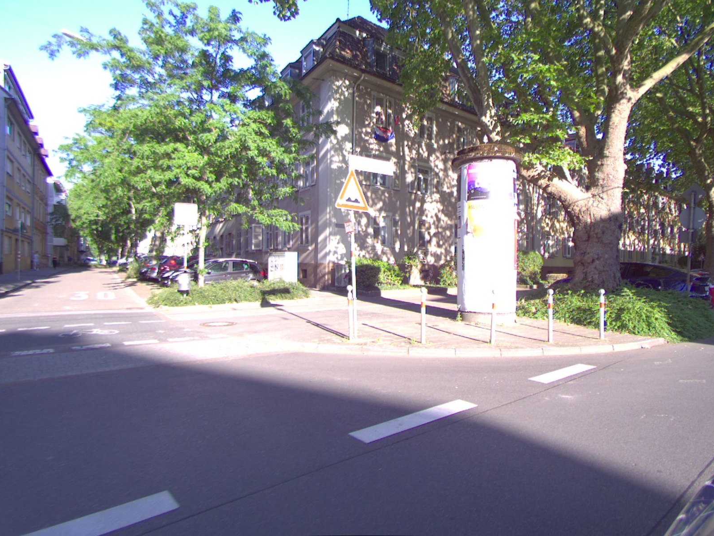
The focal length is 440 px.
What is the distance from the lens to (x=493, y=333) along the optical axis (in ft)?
28.6

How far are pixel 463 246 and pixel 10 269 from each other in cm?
3679

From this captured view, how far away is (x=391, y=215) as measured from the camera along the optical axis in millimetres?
22994

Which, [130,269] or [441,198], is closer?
[441,198]

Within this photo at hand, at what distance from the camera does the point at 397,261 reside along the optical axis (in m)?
21.3

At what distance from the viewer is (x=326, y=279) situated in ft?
67.5

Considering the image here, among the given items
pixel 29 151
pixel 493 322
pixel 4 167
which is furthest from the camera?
pixel 29 151

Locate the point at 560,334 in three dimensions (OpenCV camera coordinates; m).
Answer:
(4.04, 1.27, 8.74)

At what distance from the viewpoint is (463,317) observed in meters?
10.7

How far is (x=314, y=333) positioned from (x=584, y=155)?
8946mm

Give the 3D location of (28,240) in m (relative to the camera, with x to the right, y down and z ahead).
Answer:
(-31.30, -2.53, 42.70)

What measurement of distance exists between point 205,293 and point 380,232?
34.9 feet

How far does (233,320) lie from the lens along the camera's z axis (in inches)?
405

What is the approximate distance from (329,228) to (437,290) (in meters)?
5.72

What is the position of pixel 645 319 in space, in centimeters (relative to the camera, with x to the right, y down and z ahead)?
(624, 107, 949)

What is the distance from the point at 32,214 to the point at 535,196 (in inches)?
1867

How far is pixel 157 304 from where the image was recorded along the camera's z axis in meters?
14.0

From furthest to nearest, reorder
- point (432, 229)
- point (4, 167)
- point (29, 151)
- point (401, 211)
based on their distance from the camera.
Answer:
point (29, 151)
point (4, 167)
point (432, 229)
point (401, 211)

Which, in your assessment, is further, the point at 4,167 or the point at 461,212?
the point at 4,167

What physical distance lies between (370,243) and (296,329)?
44.4 feet

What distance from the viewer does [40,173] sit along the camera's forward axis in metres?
50.2

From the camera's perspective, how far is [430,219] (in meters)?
24.9

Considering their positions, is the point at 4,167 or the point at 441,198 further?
the point at 4,167
